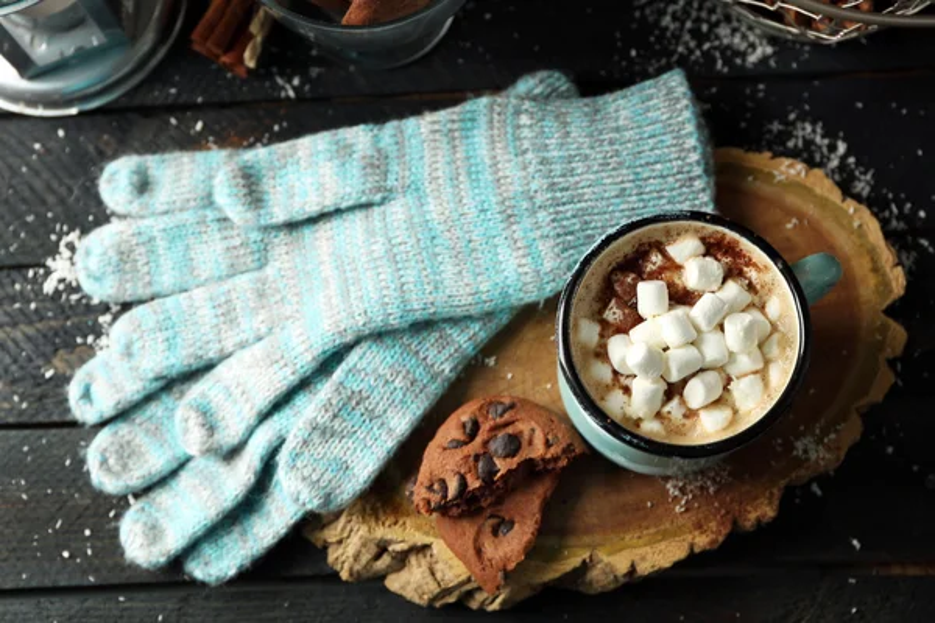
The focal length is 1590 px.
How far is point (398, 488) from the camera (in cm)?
57.4
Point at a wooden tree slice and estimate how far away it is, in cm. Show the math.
Position in the image: (639, 505)
Endpoints: (391, 589), (896, 267)
Size in pixels = sqrt((896 - 391)^2 + (589 - 267)^2) = 599 px
Actual size ≈ 21.6 cm
Depth = focal length * actual size / size in pixels = 1590 * 21.6 / 599 = 57.3 cm
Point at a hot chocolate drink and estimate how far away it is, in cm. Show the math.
Position in the image: (684, 332)
Endpoints: (577, 295), (792, 369)
Size in pixels = sqrt((792 - 577)^2 + (369 - 295)^2) = 227 px
Actual size ≈ 7.7 cm
Depth = focal length * actual size / size in pixels = 1590 * 7.7 / 227 = 53.9 cm
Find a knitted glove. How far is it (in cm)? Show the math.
Position in the image: (381, 254)
Endpoints: (77, 380), (703, 133)
Size in pixels = sqrt((703 - 77)^2 + (380 - 133)^2) = 673 px
Actual size ≈ 24.7 cm
Depth = focal length * actual size / size in pixels = 1590 * 24.7 / 673 = 58.4 cm
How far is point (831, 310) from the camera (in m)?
0.58
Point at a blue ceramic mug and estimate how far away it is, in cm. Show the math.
Position in the image: (653, 449)
Endpoints: (585, 436), (822, 253)
Size in pixels = sqrt((822 - 585)^2 + (436 - 253)^2) = 299 px
Actual size ≈ 10.0 cm
Depth = focal length * actual size / size in pixels = 1590 * 10.0 / 299 = 53.2 cm
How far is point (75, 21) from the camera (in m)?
0.60
